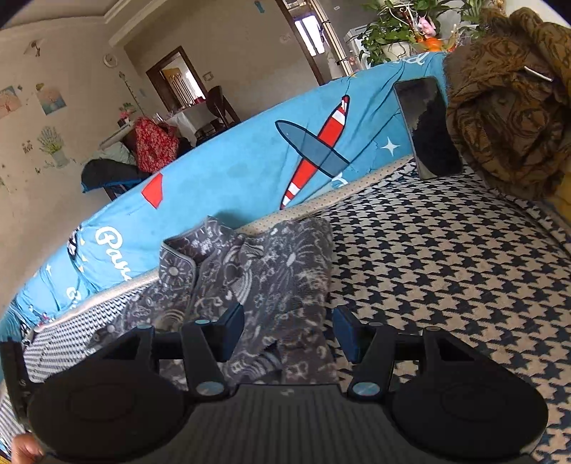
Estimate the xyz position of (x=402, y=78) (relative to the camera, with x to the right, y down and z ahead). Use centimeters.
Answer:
(17.9, -26.5, 32.6)

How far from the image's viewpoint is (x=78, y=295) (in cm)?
58.5

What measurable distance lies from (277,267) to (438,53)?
16.80 inches

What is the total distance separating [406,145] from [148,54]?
15.798 feet

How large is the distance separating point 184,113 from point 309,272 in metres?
2.297

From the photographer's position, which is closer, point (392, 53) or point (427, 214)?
point (427, 214)

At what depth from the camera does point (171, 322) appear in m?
0.341

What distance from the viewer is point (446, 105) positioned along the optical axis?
0.309m

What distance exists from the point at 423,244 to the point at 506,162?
0.125 metres

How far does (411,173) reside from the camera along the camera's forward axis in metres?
0.370

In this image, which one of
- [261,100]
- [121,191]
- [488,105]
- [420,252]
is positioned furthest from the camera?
[261,100]

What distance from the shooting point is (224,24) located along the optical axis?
9.568 ft

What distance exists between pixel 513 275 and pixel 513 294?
0.073 ft

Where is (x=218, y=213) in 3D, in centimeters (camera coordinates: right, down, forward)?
(-12.0, -5.9, 45.0)

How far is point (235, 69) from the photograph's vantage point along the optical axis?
339.1 centimetres

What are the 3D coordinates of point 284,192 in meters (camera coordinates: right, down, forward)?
(-0.004, -0.090, 0.424)

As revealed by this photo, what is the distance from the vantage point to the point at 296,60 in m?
3.303

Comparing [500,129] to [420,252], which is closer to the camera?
[500,129]

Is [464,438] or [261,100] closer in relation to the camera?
[464,438]

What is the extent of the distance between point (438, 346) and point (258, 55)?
14.283 feet

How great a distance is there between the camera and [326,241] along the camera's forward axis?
0.280 m

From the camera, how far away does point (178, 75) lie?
354.8 centimetres

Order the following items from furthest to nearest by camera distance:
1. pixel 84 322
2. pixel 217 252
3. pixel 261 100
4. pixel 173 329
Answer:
1. pixel 261 100
2. pixel 84 322
3. pixel 217 252
4. pixel 173 329
